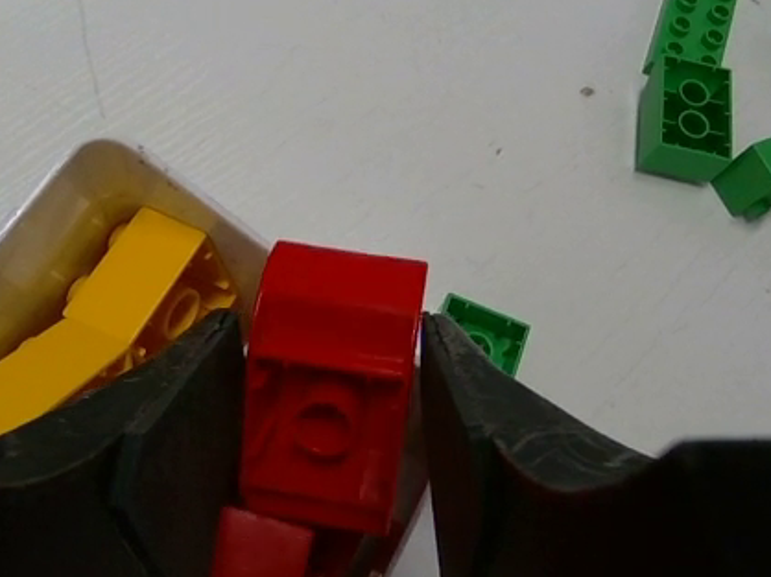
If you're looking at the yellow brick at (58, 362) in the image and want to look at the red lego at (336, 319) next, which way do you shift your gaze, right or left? Right.
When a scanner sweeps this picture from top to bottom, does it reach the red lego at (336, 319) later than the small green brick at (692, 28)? Yes.
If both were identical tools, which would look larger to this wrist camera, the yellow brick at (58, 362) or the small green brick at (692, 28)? The yellow brick.
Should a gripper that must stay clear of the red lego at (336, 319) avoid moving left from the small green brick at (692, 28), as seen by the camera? Yes.
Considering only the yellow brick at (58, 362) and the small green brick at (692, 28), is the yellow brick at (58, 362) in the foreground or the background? The foreground.
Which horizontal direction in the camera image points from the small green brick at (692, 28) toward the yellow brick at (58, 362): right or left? Left.
